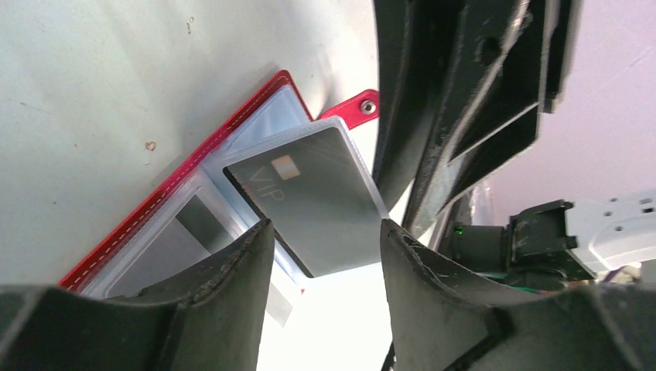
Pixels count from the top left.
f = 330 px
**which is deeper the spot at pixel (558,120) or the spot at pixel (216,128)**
The spot at pixel (558,120).

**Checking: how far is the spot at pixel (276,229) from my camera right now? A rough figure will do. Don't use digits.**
One hundred sixty-one millimetres.

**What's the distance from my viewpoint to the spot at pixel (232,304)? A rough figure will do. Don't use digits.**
Eighty-six millimetres.

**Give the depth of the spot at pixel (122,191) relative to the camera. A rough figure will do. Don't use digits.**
One hundred twenty millimetres.

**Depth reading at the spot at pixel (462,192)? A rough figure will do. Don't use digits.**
One hundred sixty-one millimetres.

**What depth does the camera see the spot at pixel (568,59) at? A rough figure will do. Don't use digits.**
One hundred forty-four millimetres.

